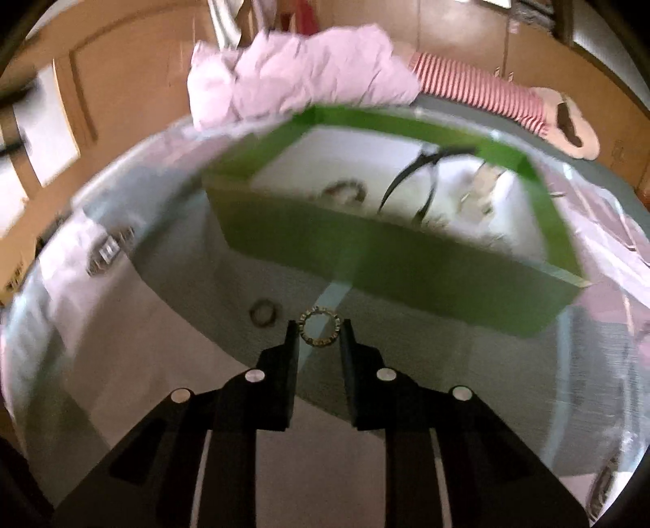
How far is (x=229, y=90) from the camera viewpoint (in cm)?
38.9

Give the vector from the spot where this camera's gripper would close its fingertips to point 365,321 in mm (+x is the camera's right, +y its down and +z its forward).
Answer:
(29, 2, 35)

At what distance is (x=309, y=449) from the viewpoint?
0.369 feet

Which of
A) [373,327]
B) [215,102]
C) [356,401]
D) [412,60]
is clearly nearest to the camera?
[356,401]

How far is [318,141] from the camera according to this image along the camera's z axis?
0.302 m

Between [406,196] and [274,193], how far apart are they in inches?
6.41

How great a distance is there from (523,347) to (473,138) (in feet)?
0.746

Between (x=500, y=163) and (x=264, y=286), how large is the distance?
295mm

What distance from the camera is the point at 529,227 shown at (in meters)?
0.181

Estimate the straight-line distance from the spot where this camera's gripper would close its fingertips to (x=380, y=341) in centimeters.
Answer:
4.7

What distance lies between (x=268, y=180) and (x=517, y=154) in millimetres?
289

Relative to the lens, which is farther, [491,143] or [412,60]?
[412,60]

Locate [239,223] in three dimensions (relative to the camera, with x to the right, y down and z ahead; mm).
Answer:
(-62, -31, 180)

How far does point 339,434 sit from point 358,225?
118 millimetres

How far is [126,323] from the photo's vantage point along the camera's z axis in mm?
163

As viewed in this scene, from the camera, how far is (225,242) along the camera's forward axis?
0.218 m

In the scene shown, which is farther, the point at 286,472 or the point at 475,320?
the point at 475,320

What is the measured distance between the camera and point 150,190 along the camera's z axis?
0.301 metres

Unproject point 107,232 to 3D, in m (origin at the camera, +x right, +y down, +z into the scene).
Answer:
(-0.289, -0.044, 0.245)

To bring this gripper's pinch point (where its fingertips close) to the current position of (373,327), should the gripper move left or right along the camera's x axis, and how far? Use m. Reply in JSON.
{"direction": "right", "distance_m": 0.033}

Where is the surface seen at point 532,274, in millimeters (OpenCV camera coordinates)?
(117, 5, 101)

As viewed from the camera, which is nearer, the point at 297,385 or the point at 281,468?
the point at 281,468

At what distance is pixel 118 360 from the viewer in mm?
141

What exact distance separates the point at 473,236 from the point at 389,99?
0.438m

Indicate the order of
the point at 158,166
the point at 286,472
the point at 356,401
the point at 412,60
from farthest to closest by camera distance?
the point at 412,60, the point at 158,166, the point at 286,472, the point at 356,401

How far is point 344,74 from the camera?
417mm

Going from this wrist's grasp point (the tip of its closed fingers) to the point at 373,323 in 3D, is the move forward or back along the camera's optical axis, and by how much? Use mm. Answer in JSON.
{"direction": "forward", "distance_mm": 34}
